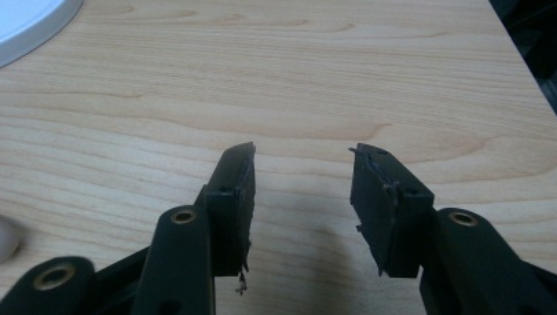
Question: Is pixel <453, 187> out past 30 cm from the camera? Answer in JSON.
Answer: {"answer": false}

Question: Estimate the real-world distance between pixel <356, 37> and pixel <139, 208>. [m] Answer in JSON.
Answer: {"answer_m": 0.172}

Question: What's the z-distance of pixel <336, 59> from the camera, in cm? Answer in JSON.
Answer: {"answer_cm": 18.9}

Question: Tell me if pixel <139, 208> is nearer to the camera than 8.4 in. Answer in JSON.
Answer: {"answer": true}

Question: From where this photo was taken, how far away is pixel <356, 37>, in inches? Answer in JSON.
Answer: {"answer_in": 8.0}

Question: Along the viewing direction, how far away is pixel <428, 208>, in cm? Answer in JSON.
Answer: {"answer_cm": 7.2}

